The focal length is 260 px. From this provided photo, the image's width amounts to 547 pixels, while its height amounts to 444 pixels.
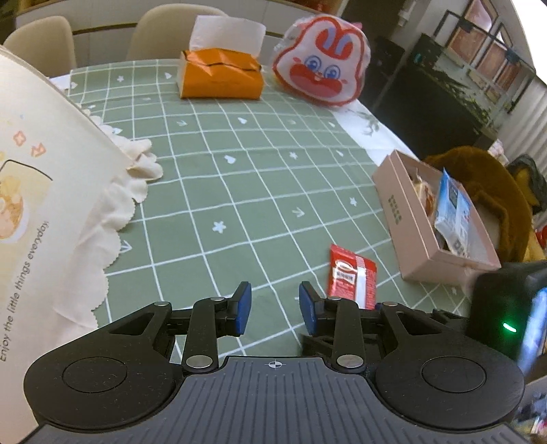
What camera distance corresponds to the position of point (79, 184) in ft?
0.603

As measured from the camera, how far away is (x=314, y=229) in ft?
0.998

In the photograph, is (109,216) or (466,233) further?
(466,233)

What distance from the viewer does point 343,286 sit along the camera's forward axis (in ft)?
0.841

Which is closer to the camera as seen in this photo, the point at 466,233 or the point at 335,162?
the point at 466,233

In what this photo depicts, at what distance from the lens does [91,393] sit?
0.039m

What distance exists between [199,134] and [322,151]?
204 mm

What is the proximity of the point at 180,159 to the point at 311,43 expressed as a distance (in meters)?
0.380

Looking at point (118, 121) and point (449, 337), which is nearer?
point (449, 337)

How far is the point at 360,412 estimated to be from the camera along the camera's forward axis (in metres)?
0.042

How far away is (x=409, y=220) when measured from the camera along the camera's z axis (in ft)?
1.006

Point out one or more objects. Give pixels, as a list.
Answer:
- cream fabric [51, 204]

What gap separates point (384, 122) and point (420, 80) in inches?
22.85

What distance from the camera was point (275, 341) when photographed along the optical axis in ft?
0.685

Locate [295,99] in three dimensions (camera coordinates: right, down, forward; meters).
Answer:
(0.046, -0.279, 0.513)

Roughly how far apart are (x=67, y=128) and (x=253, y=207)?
0.221 meters

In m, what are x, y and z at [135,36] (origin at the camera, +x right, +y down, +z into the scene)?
(-0.505, -0.690, 0.635)

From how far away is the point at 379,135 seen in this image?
542mm
